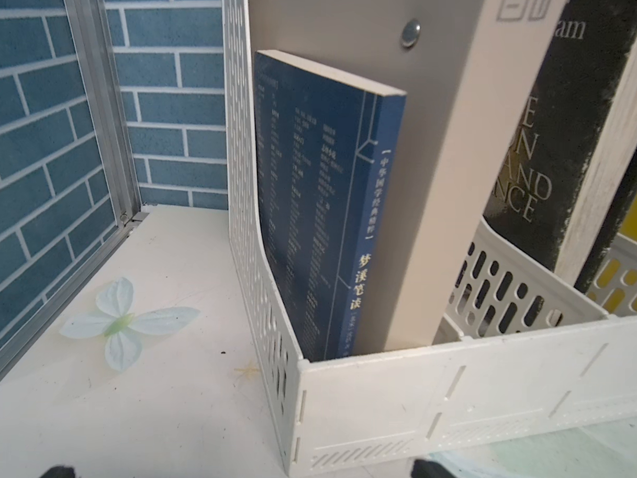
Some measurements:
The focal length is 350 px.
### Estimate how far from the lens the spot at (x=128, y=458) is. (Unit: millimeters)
190 mm

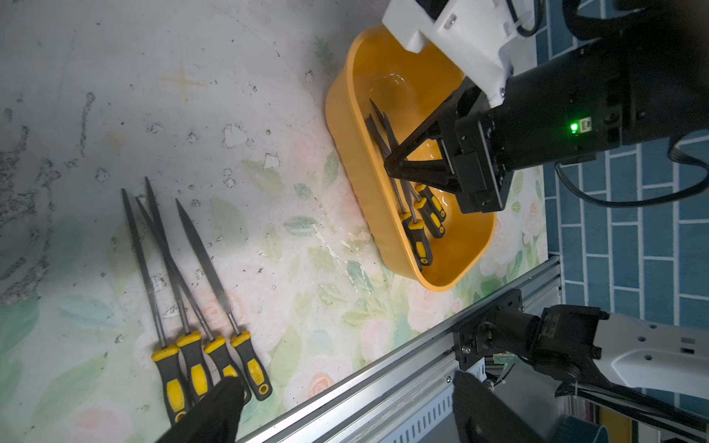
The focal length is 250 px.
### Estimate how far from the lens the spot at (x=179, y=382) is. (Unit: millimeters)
187 mm

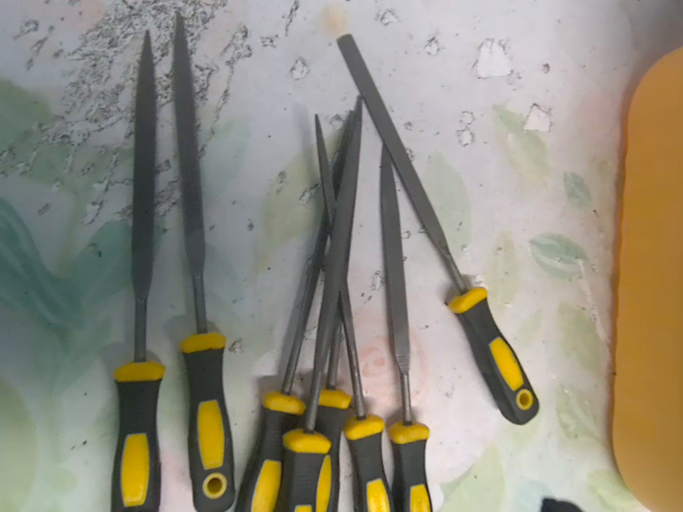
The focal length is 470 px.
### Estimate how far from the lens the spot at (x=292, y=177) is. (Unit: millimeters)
192 mm

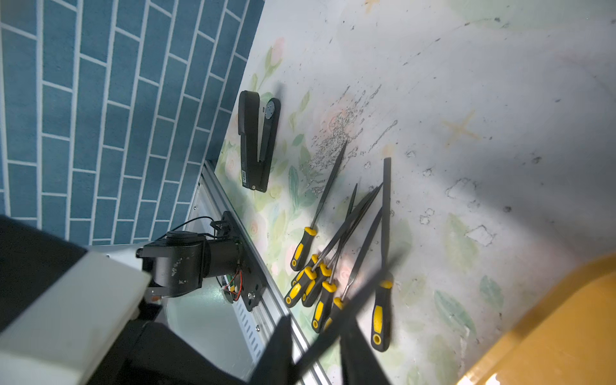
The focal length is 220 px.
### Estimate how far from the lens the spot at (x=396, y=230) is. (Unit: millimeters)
216 mm

